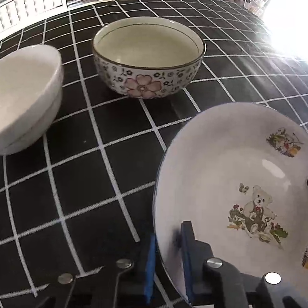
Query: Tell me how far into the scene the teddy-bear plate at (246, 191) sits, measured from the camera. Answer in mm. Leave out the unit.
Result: 146
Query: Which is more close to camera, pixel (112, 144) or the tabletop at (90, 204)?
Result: tabletop at (90, 204)
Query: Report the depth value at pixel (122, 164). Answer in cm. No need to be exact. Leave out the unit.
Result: 16
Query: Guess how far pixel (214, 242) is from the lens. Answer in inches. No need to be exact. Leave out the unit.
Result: 5
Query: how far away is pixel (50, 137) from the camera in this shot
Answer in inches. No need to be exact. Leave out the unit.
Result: 6
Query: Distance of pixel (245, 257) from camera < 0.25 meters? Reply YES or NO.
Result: YES.
